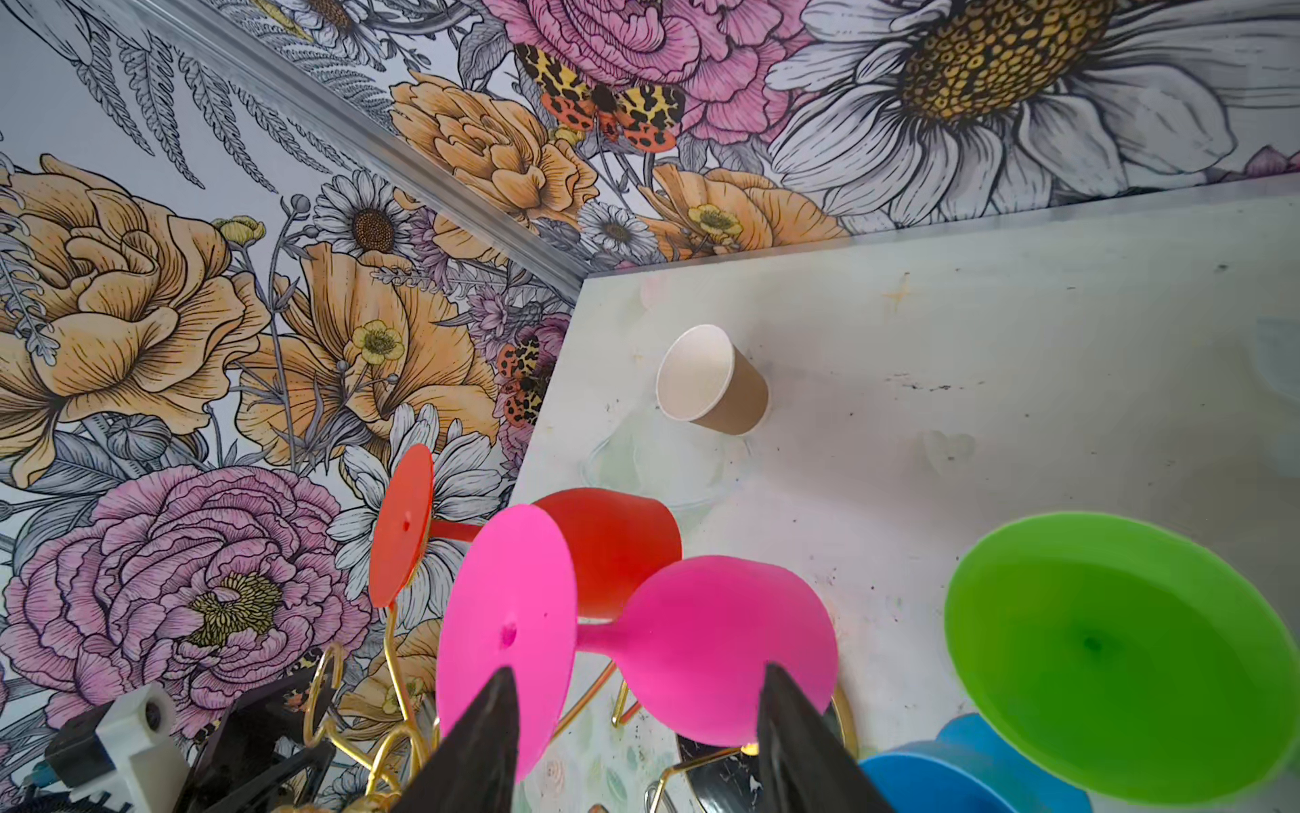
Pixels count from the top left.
What's the minimum gripper opening that fits around the tan cup at pixel <711, 391>?
1) 0.058 metres
2) 0.032 metres
3) 0.106 metres
3) 0.106 metres
